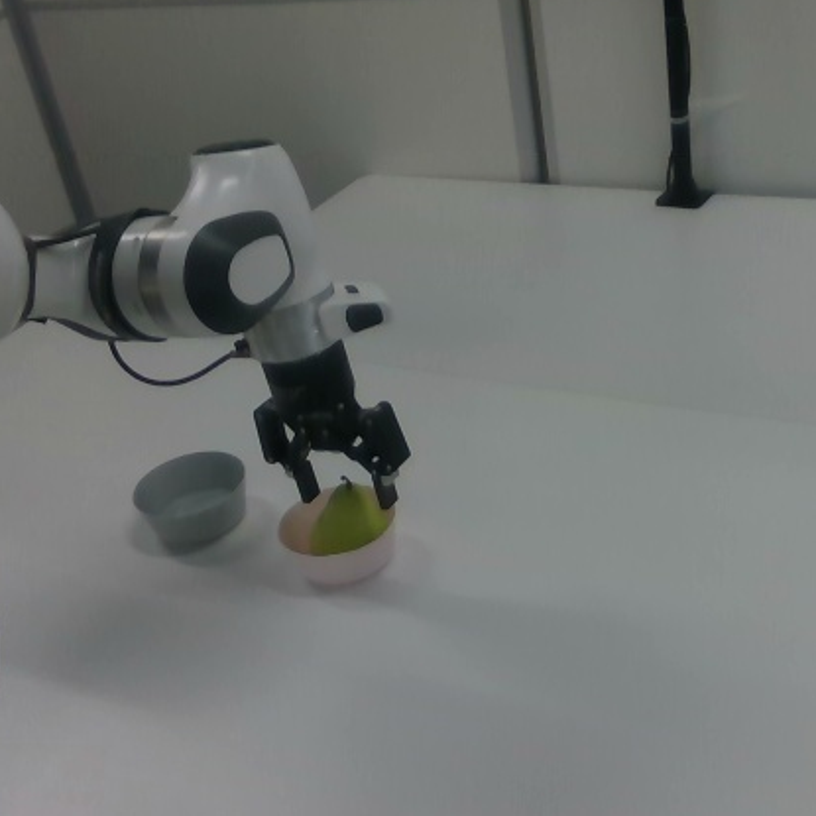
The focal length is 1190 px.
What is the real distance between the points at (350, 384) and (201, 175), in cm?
22.7
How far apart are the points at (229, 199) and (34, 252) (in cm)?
14.9
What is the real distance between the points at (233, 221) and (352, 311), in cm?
14.4
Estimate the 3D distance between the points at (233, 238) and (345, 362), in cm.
18.6
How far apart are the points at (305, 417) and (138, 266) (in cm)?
23.1
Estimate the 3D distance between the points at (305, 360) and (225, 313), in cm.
14.4
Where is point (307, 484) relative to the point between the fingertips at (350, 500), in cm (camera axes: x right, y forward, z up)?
-4.3, 1.1, 1.5
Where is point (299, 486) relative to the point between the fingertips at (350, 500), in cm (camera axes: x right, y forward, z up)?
-5.0, 0.6, 1.3
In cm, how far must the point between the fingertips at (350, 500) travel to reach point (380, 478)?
5.9
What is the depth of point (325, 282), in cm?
102.9
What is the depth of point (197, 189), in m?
0.935
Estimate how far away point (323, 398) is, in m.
1.048
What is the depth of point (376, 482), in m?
1.092
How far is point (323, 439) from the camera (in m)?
1.093
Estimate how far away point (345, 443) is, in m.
1.075
